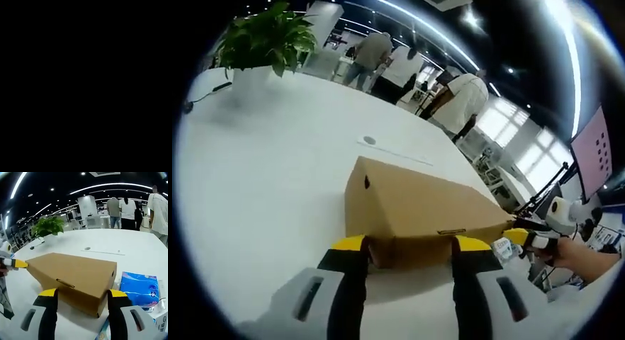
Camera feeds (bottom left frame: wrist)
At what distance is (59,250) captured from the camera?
23.05 inches

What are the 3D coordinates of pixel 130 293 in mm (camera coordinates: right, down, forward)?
(117, 92, 139)

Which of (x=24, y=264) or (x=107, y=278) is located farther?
(x=24, y=264)

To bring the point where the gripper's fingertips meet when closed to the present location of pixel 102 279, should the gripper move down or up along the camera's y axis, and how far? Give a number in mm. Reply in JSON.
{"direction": "up", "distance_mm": 20}

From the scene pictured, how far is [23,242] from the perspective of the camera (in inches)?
165.23

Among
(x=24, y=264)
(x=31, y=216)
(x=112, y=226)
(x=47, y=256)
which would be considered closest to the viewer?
(x=24, y=264)

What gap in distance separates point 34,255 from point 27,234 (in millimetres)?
6312

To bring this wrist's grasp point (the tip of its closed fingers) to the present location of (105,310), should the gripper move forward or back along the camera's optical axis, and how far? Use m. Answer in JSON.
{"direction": "forward", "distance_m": 0.040}

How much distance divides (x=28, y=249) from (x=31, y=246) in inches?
5.06

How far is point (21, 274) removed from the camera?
382mm

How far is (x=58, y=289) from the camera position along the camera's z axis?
4.63 inches

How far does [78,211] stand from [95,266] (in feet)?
20.623

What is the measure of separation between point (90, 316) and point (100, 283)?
0.143m

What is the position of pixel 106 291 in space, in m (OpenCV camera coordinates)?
(0.038, 0.057, 0.106)

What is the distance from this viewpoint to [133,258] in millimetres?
334

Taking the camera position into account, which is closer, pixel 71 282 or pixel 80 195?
pixel 71 282

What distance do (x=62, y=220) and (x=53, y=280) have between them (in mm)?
716

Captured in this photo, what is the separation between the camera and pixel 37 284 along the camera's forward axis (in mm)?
293

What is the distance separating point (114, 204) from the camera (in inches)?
74.37

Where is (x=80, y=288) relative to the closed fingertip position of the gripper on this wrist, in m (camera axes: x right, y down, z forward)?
(-0.009, -0.014, -0.033)

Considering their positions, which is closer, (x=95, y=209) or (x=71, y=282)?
(x=71, y=282)

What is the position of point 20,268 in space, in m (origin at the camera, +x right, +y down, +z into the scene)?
(-0.562, 0.108, 0.463)

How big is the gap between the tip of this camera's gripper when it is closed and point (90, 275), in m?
0.025

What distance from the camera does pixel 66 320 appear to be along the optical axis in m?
0.153

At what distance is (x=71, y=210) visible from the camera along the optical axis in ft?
17.358

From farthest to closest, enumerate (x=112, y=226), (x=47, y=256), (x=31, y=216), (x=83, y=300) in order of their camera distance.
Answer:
(x=31, y=216)
(x=112, y=226)
(x=47, y=256)
(x=83, y=300)

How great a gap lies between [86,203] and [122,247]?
5.608 metres
